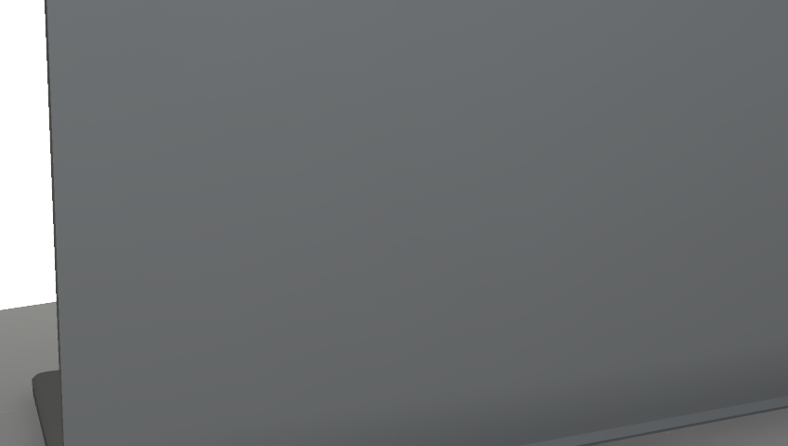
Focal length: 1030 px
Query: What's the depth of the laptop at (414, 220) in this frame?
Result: 34.2 cm
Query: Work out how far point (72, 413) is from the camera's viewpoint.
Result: 33.8 cm
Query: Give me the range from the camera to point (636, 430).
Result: 46.0 cm
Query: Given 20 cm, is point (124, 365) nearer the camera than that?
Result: no
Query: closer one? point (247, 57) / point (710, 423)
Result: point (247, 57)
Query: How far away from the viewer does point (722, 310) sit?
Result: 43.2 cm
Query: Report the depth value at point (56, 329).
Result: 76.3 cm
